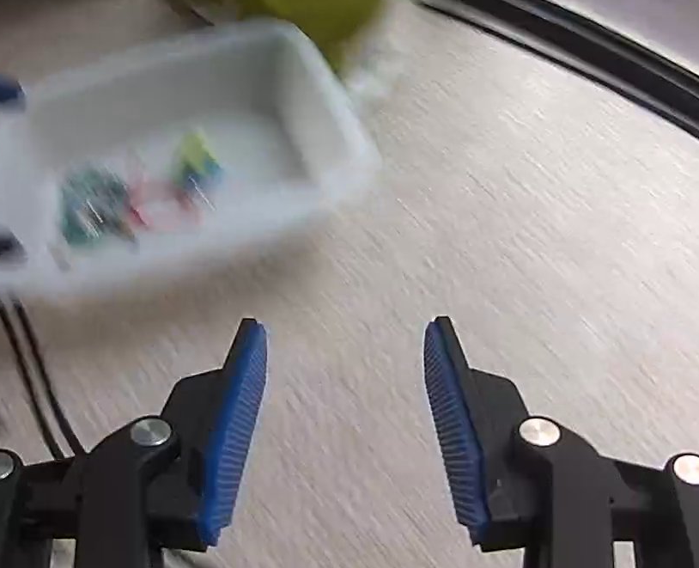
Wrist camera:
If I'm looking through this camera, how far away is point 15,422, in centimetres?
30.3

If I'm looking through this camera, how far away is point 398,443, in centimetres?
30.5

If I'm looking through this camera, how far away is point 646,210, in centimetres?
39.1

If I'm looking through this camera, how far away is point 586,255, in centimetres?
37.0

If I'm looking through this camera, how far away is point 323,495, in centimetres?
28.9

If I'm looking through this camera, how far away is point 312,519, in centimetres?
28.2

